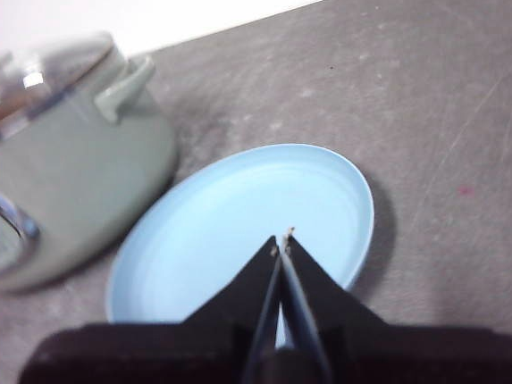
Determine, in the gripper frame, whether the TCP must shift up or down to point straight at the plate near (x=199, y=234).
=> down
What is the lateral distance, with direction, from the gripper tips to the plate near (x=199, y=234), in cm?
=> 6.7cm left
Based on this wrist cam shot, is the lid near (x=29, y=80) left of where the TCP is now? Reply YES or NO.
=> YES
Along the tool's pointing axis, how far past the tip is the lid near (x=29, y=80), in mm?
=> about 337mm
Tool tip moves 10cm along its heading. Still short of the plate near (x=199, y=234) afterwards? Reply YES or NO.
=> YES
